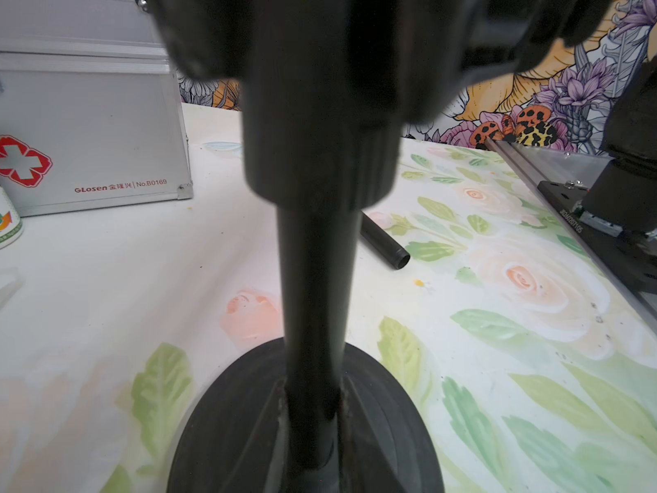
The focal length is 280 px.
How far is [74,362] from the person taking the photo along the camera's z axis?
14.9cm

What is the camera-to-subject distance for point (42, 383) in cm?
13.9

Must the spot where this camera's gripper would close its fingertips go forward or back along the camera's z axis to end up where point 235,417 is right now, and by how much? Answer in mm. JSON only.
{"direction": "forward", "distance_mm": 39}

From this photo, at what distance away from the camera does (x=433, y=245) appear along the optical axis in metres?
0.274

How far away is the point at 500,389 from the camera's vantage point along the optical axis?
0.169 metres

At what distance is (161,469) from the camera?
120 millimetres

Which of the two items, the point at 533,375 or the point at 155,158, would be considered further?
the point at 155,158

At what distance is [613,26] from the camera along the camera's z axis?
0.462m

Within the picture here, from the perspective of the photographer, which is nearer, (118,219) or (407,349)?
(407,349)

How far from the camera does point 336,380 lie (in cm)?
8.0

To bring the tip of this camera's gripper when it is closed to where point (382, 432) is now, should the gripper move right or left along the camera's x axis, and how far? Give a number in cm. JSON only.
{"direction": "right", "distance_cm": 2.9}

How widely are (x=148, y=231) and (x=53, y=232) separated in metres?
0.076

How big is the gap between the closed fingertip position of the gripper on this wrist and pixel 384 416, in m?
0.061

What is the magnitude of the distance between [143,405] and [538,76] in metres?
0.705

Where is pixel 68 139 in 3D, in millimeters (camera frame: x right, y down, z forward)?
(-216, -84, 217)

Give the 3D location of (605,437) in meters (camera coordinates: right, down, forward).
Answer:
(0.146, 0.094, 0.156)

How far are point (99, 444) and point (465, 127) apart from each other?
0.678m

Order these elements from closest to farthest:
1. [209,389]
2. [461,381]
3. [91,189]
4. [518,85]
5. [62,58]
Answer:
[209,389]
[461,381]
[62,58]
[91,189]
[518,85]

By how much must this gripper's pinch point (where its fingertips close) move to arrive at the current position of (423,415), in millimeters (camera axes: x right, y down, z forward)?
(55, 36, 56)

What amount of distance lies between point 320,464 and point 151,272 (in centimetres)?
17.9

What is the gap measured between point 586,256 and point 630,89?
0.151m

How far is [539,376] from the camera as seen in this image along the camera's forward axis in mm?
179

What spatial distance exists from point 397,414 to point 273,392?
8.3cm

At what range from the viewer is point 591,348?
200 mm

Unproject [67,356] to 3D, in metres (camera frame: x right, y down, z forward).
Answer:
(-0.148, 0.058, 0.151)

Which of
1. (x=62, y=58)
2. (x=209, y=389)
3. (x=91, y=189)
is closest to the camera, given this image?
(x=209, y=389)
